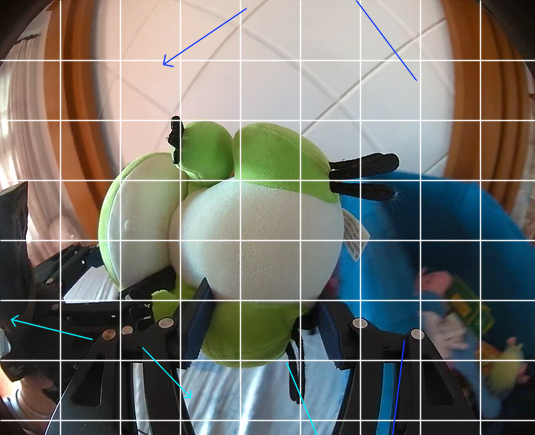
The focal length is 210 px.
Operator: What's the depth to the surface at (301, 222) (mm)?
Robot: 89 mm.
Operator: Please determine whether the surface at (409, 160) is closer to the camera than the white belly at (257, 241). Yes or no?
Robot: No.
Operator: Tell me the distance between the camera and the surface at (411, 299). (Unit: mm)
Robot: 146 mm.
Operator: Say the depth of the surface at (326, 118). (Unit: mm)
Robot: 579 mm.
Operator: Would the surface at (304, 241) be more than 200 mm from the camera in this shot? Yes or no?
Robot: No.
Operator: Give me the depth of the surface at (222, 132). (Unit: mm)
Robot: 99 mm.
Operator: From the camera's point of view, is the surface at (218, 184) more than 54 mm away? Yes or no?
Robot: Yes.
